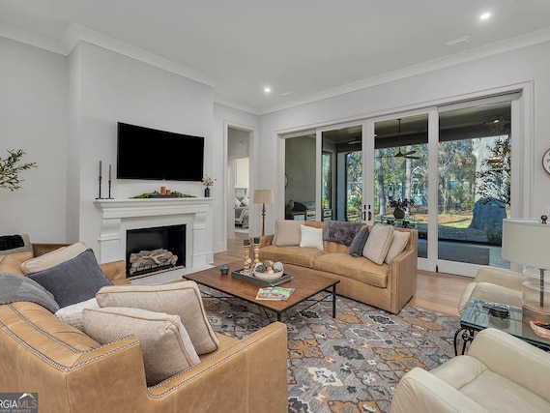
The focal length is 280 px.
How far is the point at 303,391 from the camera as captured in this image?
5.85 ft

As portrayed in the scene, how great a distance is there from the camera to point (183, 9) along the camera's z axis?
120 inches

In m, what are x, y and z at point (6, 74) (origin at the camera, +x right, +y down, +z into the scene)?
(-3.18, -1.56, 3.50)

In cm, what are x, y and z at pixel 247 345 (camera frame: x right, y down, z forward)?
(-11, 58, 120)

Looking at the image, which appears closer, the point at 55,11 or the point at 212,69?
the point at 55,11

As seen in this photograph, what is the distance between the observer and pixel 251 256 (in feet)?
12.9

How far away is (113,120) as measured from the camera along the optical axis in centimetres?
382

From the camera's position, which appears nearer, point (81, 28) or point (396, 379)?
point (396, 379)

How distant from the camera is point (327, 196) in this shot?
560 centimetres

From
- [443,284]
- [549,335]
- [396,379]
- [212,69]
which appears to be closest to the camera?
[549,335]

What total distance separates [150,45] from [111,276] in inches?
120

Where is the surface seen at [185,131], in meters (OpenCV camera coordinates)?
(-1.42, -1.20, 4.56)

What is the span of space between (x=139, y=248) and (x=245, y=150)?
154 inches

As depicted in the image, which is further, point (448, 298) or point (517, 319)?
point (448, 298)

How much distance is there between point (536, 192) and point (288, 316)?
10.9ft

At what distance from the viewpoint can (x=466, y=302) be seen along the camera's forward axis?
214 cm

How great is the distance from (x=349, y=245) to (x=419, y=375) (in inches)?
108

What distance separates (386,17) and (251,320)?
3.52 meters

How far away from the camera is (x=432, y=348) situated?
223cm

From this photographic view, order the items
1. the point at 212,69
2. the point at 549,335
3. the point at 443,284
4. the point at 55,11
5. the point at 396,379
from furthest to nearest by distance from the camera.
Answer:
the point at 212,69 > the point at 443,284 > the point at 55,11 > the point at 396,379 > the point at 549,335

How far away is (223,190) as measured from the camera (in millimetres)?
5733

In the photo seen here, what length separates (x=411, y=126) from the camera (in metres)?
4.50

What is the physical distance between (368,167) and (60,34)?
185 inches
